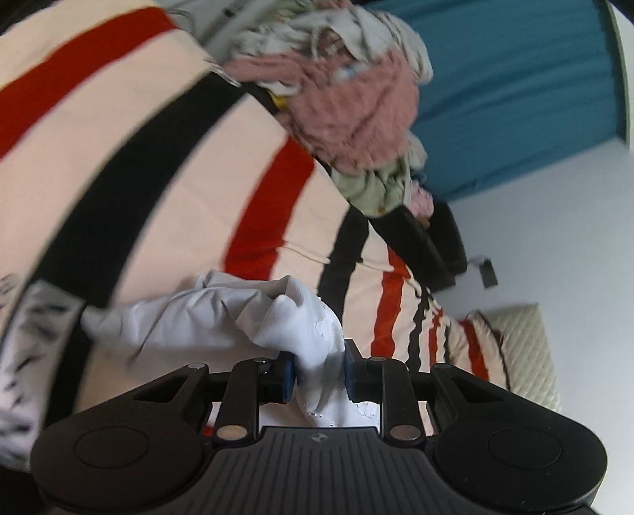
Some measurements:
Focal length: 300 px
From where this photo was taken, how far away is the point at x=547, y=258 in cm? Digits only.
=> 128.1
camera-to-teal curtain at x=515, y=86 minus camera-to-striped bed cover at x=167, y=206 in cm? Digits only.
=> 84.7
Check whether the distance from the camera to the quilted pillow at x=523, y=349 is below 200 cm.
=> yes
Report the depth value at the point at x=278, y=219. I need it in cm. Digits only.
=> 46.8
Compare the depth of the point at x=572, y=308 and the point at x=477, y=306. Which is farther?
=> point at x=477, y=306
